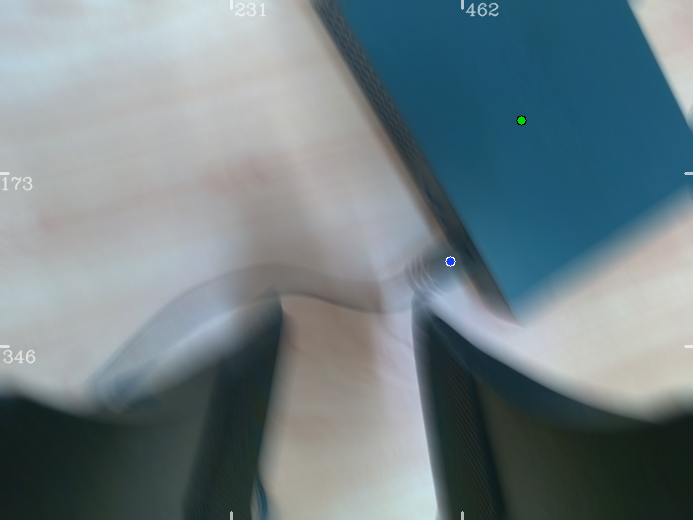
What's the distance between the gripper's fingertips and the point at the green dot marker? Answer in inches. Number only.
3.8
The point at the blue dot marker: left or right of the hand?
right
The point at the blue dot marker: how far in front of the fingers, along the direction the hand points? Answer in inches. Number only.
1.0
